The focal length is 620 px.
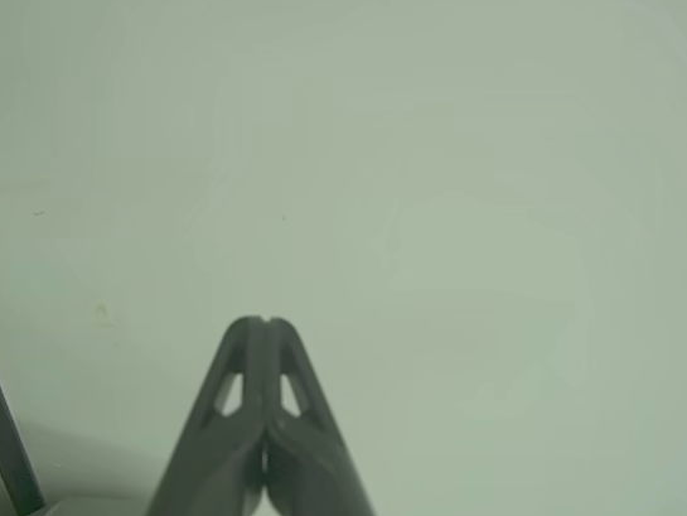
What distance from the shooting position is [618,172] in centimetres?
59.4

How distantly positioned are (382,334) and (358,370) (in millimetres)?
53

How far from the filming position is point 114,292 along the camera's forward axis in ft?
2.118

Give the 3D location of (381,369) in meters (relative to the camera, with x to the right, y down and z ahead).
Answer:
(0.041, 0.123, 0.685)

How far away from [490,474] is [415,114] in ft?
1.431

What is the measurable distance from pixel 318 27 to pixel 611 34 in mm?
239

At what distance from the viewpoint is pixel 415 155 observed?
0.590 metres

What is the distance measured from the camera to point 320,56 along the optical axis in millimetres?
555

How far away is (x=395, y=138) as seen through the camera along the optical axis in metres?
0.583

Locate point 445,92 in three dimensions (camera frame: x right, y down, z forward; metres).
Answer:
(0.086, -0.142, 0.568)

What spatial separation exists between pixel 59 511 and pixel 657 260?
73.5 cm

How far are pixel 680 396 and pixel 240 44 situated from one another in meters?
0.573

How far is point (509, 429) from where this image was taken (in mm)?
716

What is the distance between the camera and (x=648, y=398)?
0.691 m

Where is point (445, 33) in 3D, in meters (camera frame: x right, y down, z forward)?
(0.083, -0.186, 0.548)

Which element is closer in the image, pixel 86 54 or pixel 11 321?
pixel 86 54

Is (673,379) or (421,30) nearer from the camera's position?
(421,30)

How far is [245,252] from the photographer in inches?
24.73

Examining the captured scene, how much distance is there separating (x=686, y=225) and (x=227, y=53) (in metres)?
0.444

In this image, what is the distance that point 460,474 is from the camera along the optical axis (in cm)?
74.5
